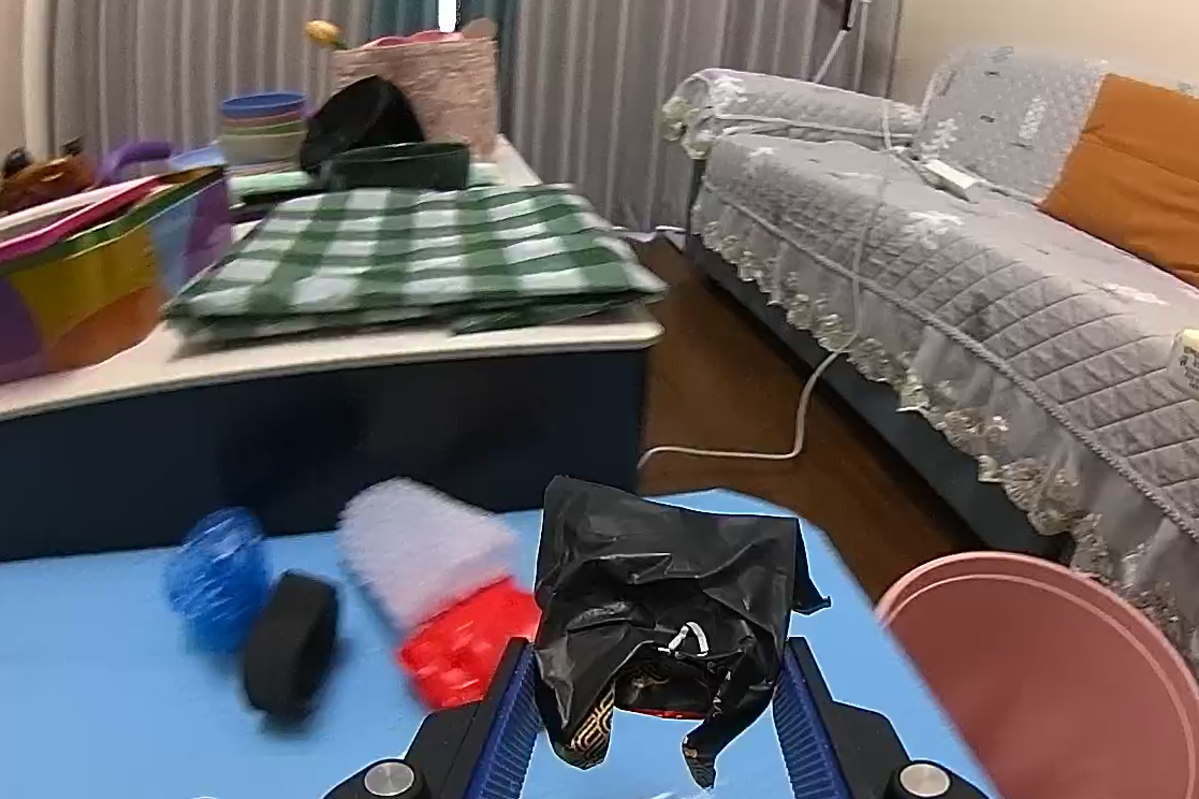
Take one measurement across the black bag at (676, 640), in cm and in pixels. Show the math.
Actual span: about 4.4 cm
Opposite edges: (542, 616), (780, 659)
Apparent span = sqrt((780 - 542)^2 + (659 - 616)^2) = 242 px
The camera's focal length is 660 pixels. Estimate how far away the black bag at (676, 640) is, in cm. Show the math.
Distance = focal length * actual span / apparent span = 660 * 4.4 / 242 = 12.0 cm
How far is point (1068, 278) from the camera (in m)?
0.620
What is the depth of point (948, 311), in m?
0.798
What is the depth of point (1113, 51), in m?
1.058
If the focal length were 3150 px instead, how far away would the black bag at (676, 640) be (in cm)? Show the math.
Distance = focal length * actual span / apparent span = 3150 * 4.4 / 242 = 57.3 cm
